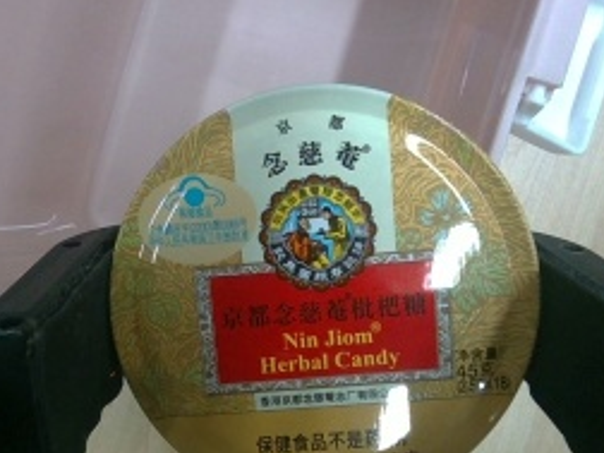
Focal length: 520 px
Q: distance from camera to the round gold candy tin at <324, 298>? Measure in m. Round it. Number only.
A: 0.08
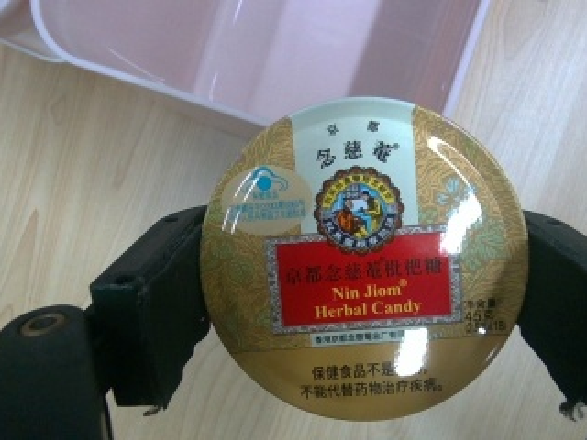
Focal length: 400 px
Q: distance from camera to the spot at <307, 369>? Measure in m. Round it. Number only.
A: 0.09
